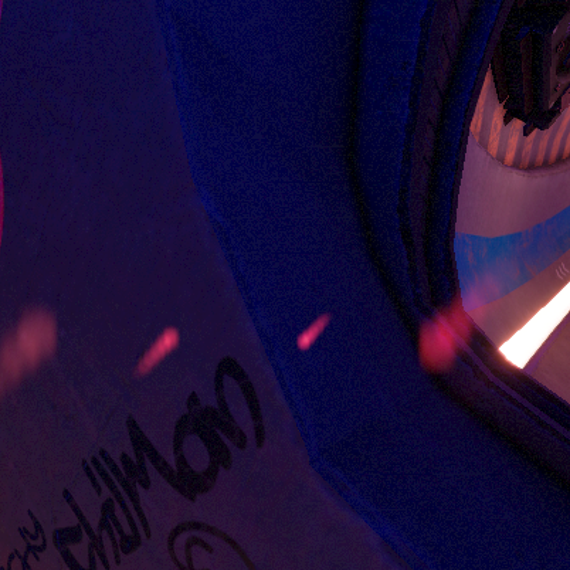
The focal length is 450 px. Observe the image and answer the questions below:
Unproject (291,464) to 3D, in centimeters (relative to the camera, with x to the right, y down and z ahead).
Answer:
(2, 71, 172)

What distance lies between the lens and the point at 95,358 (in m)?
2.29

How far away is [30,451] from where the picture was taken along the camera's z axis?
251 centimetres

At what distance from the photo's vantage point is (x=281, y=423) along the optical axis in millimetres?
1751

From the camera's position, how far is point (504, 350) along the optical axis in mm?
11413

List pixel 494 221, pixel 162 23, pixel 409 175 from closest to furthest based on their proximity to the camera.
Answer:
pixel 162 23 → pixel 409 175 → pixel 494 221

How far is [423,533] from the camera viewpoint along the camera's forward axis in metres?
1.65

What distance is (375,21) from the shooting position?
14.7 ft

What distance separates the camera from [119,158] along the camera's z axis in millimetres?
2282

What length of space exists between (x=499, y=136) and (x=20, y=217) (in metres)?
11.9

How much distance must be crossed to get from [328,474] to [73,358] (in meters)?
1.54

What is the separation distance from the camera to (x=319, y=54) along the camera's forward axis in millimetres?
3781

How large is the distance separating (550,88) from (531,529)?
31.3 ft

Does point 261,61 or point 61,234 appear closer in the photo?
point 61,234

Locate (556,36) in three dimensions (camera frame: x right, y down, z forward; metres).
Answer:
(4.20, -3.81, 8.06)

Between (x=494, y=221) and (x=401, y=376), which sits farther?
(x=494, y=221)

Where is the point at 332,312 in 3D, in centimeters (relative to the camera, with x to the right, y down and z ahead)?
(26, 17, 264)

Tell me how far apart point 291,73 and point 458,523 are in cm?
297

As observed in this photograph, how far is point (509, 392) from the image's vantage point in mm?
3823

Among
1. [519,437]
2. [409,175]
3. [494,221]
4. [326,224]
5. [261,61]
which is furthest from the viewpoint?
[494,221]

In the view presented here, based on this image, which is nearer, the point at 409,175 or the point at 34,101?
the point at 34,101

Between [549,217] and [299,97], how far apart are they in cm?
1704

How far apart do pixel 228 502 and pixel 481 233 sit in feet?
34.4
